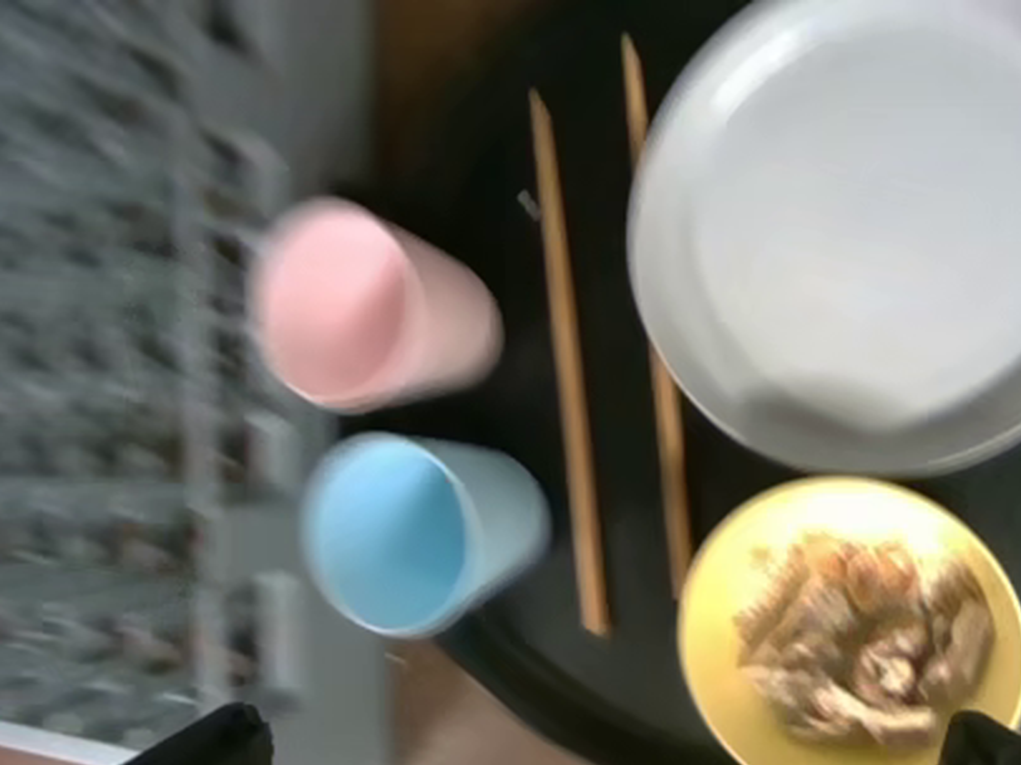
Prompt: What's the minimum gripper opening that fits around the pink cup at (373, 310) (mm)?
Response: 103

